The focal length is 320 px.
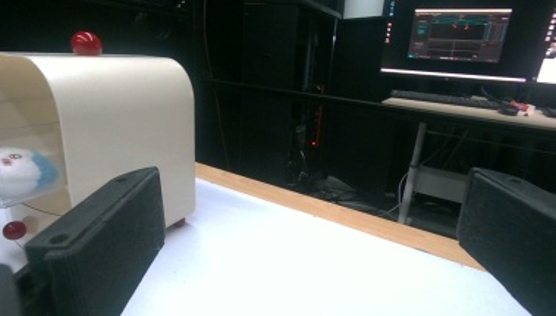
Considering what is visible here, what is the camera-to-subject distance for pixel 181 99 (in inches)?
14.31

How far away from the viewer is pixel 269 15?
1620 mm

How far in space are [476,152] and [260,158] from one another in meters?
1.230

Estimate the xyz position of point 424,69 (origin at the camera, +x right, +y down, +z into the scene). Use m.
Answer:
(0.711, -0.427, 1.544)

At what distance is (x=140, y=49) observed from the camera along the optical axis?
136.8 cm

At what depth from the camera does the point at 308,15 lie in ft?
6.172

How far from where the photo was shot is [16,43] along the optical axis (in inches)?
39.31

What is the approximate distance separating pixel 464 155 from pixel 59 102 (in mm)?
2028

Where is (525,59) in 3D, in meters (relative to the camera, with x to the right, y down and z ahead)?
(1.055, -0.419, 1.354)

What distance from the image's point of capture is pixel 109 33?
1242 mm

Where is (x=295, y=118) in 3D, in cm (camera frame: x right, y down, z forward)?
(11.1, -25.1, 202.3)

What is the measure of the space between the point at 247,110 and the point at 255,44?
351 mm

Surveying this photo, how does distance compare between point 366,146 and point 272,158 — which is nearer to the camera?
point 272,158

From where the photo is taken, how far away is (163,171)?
36.4cm

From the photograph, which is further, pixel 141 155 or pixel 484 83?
pixel 484 83

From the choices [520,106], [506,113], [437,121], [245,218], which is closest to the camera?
[245,218]

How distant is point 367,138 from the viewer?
2.025 meters

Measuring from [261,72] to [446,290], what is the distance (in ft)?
4.994

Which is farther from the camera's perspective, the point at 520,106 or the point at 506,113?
the point at 520,106

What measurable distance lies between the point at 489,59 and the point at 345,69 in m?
0.880

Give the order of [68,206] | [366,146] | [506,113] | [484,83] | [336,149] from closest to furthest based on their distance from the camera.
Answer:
[68,206] < [506,113] < [484,83] < [366,146] < [336,149]

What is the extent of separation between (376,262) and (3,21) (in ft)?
4.056

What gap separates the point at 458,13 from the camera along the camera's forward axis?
1425 mm
